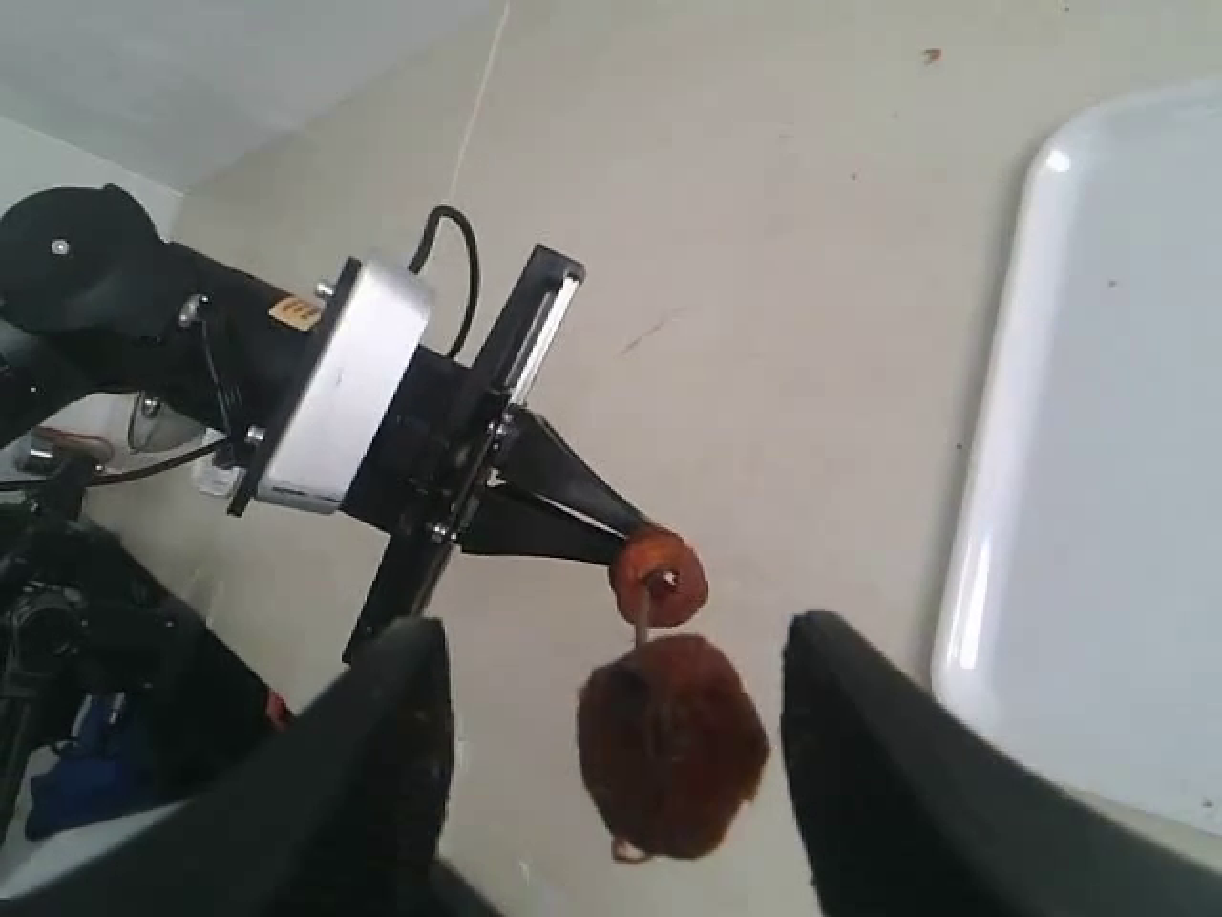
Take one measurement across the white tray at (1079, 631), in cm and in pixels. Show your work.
Physical span ≈ 26.6 cm
Edges: (1076, 119), (1076, 788)
Span in pixels = 788 - 119 = 669 px
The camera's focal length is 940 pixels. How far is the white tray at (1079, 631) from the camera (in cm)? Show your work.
Depth = focal length × physical span / span in pixels = 940 × 26.6 / 669 = 37.4 cm
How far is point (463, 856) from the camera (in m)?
0.580
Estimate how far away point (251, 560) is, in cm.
102.5
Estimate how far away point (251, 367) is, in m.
0.311
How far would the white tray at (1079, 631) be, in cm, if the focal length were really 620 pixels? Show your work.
Depth = focal length × physical span / span in pixels = 620 × 26.6 / 669 = 24.7 cm
